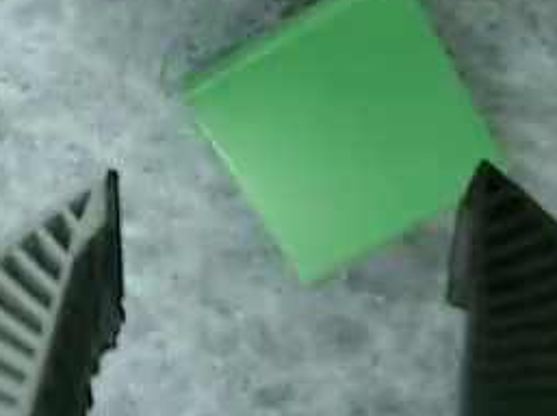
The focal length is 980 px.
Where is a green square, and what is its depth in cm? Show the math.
Pixel: (343, 120)
Endpoints: (286, 22), (407, 230)
Apparent span = sqrt((407 - 286)^2 + (230 - 22)^2) = 241 px
True span ≈ 3.6 cm
Distance = focal length * true span / apparent span = 980 * 3.6 / 241 = 14.6 cm
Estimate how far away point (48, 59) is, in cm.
14.5
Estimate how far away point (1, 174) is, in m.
0.149
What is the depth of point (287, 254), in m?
0.145
